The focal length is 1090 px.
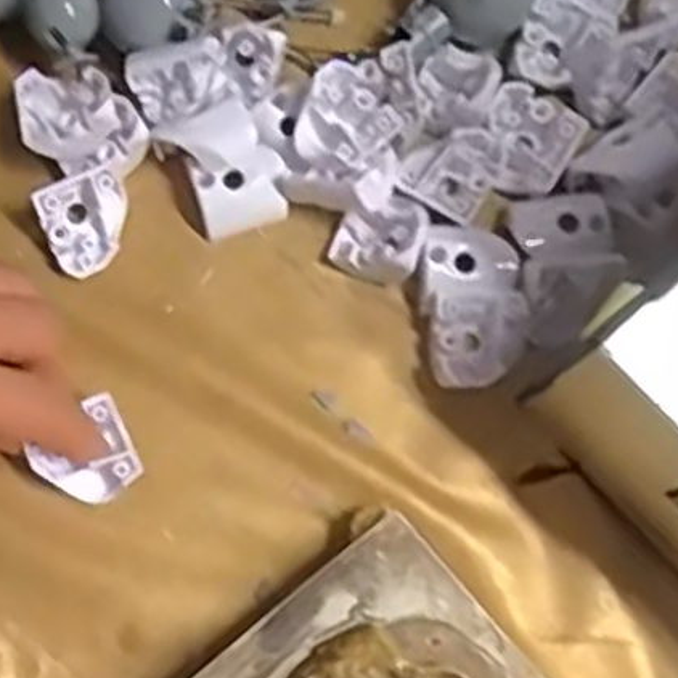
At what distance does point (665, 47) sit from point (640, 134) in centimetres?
3.6

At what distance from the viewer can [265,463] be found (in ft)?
1.19

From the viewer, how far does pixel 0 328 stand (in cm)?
30.8

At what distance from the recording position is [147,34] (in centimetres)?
37.8

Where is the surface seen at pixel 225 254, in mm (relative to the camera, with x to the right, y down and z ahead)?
(-40, -29, 381)

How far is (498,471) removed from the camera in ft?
1.22

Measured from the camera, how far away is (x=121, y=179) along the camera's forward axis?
380mm

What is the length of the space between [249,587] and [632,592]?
125 mm

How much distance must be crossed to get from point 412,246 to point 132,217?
96 millimetres

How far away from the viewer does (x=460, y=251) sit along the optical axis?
378 millimetres

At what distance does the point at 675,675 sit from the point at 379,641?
0.339 feet

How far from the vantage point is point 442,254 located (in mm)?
376

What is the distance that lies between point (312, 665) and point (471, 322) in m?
0.13

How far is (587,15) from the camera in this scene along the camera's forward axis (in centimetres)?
41.5

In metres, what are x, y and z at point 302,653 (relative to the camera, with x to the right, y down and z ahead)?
(-0.011, 0.094, 0.323)

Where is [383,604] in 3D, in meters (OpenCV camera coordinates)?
(0.013, 0.081, 0.330)

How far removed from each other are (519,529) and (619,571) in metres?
0.04

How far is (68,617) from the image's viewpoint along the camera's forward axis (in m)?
0.34
